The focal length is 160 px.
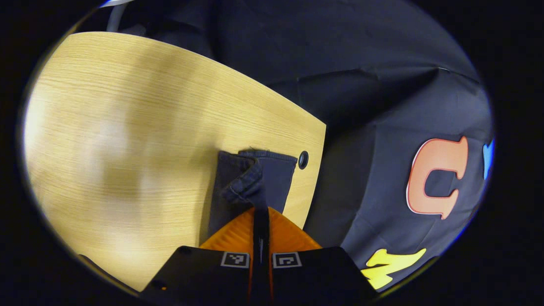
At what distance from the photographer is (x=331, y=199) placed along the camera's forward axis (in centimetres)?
50.4

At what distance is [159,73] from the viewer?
0.144 m

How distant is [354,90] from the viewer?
48.8cm

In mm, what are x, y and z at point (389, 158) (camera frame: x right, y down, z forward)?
(372, 25, 397)

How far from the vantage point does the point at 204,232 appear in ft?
0.761

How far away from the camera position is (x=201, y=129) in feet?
0.698

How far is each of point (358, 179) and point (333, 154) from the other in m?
0.133

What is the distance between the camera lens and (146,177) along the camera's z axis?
156 millimetres

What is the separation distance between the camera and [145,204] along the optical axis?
15.4cm

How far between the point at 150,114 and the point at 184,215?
0.582 ft

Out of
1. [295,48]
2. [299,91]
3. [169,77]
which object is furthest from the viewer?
[299,91]

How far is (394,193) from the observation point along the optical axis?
1.217ft

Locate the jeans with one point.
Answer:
(266, 176)

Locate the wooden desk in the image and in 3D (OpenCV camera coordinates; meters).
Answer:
(137, 129), at (-0.165, -0.031, 0.141)

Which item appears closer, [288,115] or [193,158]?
[193,158]

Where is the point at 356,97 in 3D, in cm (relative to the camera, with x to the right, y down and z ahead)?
(31.2, -22.7, 48.5)

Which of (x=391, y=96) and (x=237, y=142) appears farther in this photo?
(x=391, y=96)

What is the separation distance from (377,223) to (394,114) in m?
0.407

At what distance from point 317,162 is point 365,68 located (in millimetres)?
446
